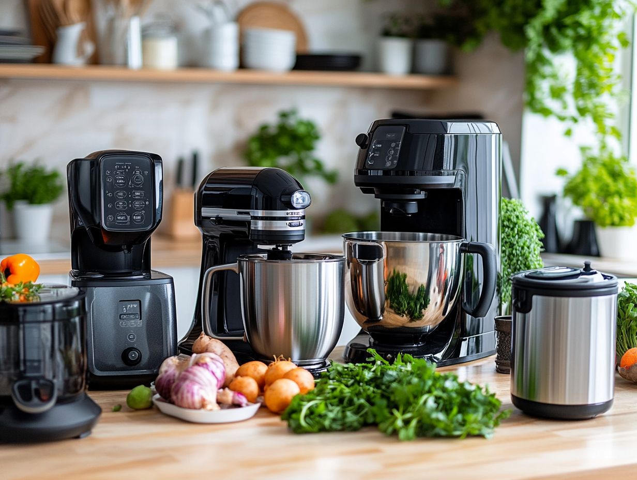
3D distance between the green herb bunch at x=396, y=400 and the white ceramic dish at x=206, y=414: 1.0 ft.
distance from camera to the stainless steel mixing bowl at x=410, y=279: 7.0 ft.
the white ceramic dish observed depth: 6.1 ft.
camera range to the black lid on canister at x=565, y=282: 6.1 ft.
